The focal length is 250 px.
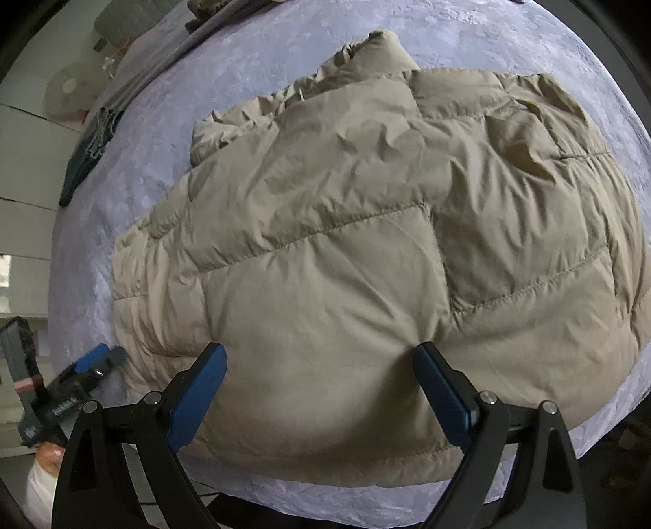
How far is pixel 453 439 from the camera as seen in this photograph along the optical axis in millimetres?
64

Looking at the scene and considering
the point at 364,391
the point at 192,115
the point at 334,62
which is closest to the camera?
the point at 364,391

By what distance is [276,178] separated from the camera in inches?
5.95

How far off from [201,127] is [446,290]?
31.1cm

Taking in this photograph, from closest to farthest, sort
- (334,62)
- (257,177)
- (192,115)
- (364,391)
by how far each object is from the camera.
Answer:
(364,391) → (257,177) → (334,62) → (192,115)

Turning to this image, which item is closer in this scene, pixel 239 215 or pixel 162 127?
pixel 239 215

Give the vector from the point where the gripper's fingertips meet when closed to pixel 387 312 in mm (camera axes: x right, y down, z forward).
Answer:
(36, -17, 2)

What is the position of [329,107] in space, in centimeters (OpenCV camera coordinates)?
(0.7, -11.8, 14.6)

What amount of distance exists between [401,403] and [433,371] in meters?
0.036

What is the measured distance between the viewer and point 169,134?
1.000 ft

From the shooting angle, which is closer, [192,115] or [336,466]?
[336,466]

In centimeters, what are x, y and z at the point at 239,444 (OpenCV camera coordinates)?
(-6.1, 12.9, 15.5)

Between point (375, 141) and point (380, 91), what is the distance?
0.058 m

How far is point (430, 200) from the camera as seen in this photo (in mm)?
126

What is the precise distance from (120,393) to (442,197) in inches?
18.95

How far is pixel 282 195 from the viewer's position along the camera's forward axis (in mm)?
150

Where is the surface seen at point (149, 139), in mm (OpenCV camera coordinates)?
(-308, -250, 328)

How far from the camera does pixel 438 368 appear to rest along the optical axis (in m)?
0.090

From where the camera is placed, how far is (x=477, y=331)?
0.375 ft

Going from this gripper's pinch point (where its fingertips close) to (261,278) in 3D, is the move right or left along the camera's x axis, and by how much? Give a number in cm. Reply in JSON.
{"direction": "left", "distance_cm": 3.8}

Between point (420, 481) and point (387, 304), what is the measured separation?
0.116 meters

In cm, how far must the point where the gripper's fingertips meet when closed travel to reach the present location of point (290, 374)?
3.1

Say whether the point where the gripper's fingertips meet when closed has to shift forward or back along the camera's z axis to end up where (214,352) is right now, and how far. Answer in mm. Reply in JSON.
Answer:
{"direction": "back", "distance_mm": 25}

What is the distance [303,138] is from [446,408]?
16.8 centimetres

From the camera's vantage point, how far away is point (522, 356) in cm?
10.0

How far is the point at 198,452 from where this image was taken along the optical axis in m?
0.179

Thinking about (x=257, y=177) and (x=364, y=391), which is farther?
(x=257, y=177)
